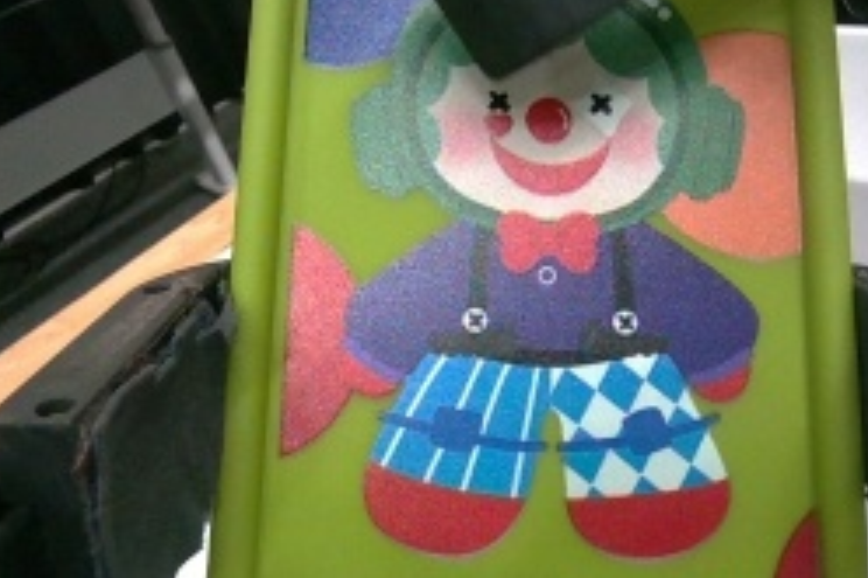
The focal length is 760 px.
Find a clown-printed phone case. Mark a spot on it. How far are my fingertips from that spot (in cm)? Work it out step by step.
Where the fingertips would meet: at (527, 335), depth ≈ 11.4 cm
Clown-printed phone case: at (540, 509), depth ≈ 8.0 cm
Forward = object depth − fingertip depth = 8.0 − 11.4 = -3.4 cm
Right of the fingertips ≈ -0.1 cm
Down from the fingertips ≈ 1.6 cm
Total distance = √(forward² + right² + down²) = √((-3.4)² + (-0.1)² + 1.6²) = 3.8 cm
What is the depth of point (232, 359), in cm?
8.2
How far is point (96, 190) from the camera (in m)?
2.17
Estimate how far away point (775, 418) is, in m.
0.08
